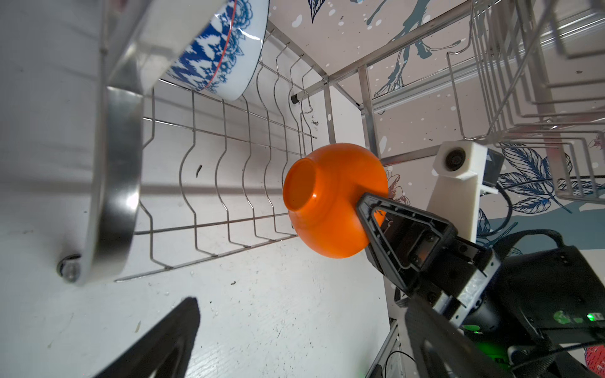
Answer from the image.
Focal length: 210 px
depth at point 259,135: 333 millimetres
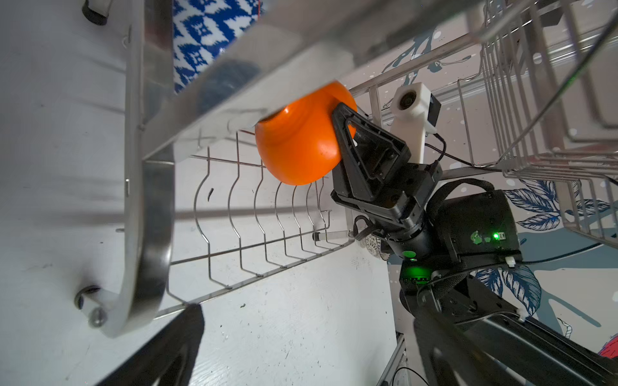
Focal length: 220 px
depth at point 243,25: 137 millimetres
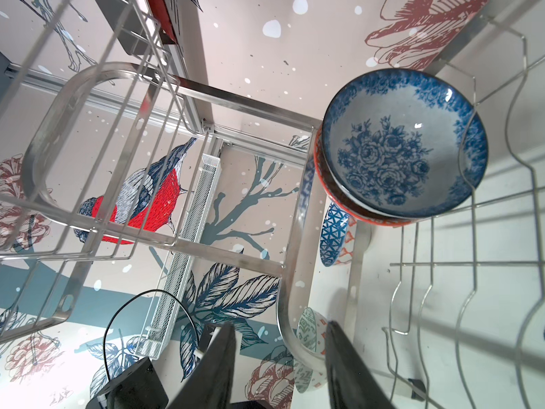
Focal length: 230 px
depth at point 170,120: 681 millimetres
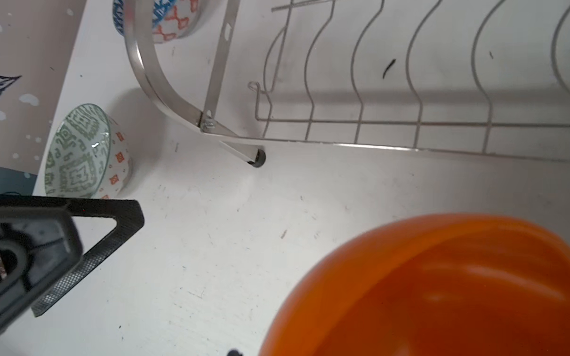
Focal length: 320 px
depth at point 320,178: 262 millimetres
